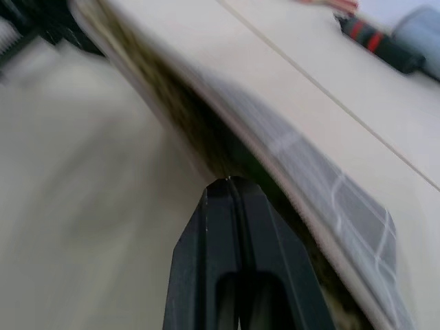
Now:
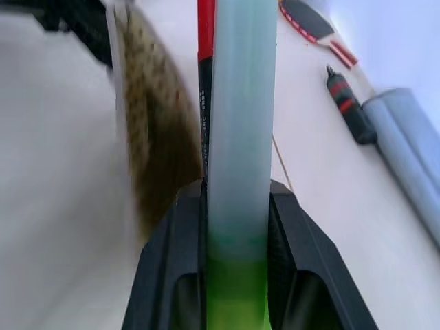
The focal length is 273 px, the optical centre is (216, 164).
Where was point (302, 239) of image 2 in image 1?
on the gripper
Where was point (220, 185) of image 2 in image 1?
moved
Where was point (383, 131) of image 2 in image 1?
[424, 53]
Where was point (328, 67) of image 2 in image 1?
[335, 15]
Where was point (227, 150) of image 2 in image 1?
moved
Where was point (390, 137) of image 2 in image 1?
[435, 56]
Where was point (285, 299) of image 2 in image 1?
on the gripper
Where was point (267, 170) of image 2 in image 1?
moved
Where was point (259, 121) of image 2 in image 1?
moved
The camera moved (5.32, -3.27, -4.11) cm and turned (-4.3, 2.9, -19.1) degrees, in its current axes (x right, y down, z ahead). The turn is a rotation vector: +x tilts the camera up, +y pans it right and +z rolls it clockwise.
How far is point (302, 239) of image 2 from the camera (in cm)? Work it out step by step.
Same point in image 1: it moves with the camera, so can't triangulate
Depth by eye ≈ 6.3 cm
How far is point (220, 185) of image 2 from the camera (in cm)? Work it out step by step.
Same point in image 1: it moved, so can't triangulate
Depth by eye ≈ 7.2 cm
